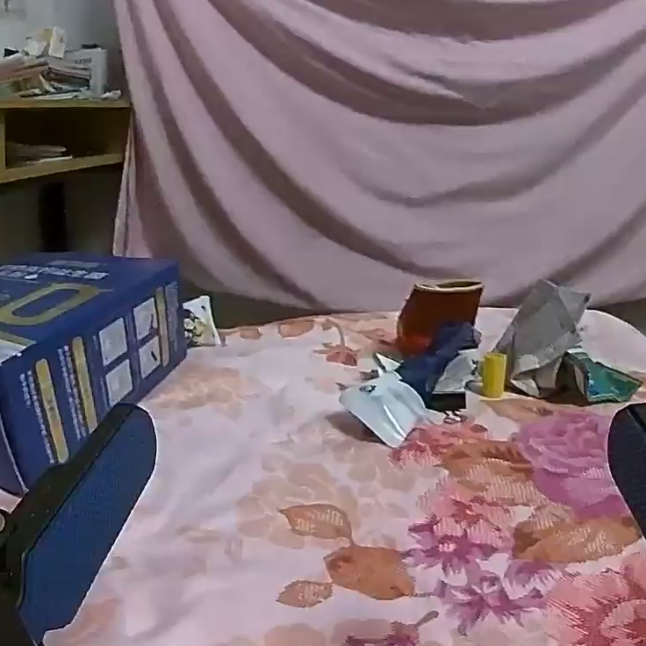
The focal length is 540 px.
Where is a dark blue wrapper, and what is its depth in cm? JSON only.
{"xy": [444, 362], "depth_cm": 32.6}
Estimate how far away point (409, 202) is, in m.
1.240
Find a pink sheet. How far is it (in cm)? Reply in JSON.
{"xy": [453, 85], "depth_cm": 118.6}
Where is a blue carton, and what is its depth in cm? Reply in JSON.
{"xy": [23, 357], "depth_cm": 19.8}
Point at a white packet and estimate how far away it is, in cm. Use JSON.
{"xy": [387, 410], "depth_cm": 28.4}
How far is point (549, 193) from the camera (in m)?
1.224
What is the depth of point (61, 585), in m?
0.061
